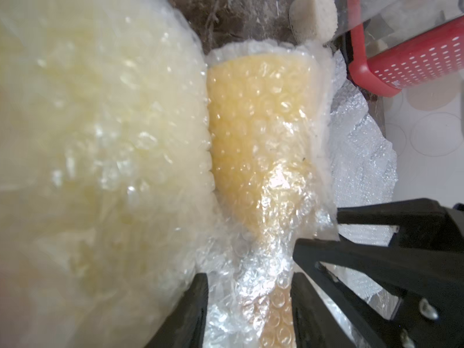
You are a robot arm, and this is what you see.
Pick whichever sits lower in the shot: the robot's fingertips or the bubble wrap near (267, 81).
The robot's fingertips.
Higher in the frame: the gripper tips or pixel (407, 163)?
Pixel (407, 163).
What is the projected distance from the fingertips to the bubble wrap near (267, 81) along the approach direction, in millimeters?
~44 mm.
